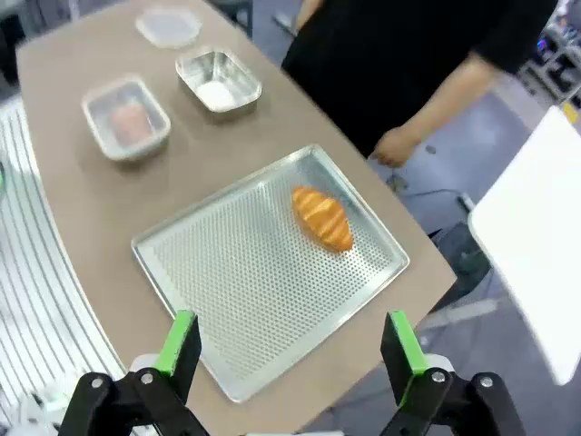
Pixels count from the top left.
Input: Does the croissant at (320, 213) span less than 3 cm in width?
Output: No
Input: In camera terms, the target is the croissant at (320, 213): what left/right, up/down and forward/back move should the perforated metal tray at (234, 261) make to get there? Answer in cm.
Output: Right by 14.2 cm / up by 8.0 cm / forward by 1.9 cm
